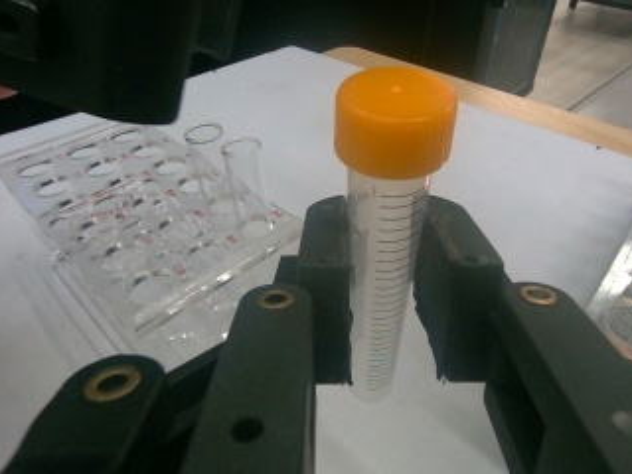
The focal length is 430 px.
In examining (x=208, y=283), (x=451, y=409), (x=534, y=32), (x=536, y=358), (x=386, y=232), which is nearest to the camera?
(x=536, y=358)

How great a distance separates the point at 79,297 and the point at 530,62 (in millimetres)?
2011

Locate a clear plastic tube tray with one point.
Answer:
(141, 237)

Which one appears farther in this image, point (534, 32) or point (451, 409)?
point (534, 32)

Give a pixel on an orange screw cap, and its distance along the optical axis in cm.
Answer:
[395,125], 5.9 cm

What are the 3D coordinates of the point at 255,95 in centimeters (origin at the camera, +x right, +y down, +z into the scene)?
(-6.2, -14.9, 45.8)

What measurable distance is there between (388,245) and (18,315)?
0.812 feet

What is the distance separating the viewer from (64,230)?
0.645ft

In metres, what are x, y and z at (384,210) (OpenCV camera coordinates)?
(0.012, -0.005, 0.073)

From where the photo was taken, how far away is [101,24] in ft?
0.236

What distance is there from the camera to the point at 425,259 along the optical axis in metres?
0.086

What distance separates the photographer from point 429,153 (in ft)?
0.210

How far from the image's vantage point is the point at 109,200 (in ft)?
0.693

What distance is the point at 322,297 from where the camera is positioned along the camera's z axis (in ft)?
0.244

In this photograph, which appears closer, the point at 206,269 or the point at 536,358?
the point at 536,358

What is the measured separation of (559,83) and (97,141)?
2520 mm

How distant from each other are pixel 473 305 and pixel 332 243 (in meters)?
0.027

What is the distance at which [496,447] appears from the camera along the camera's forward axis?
17.6 cm

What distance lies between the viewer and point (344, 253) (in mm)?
75
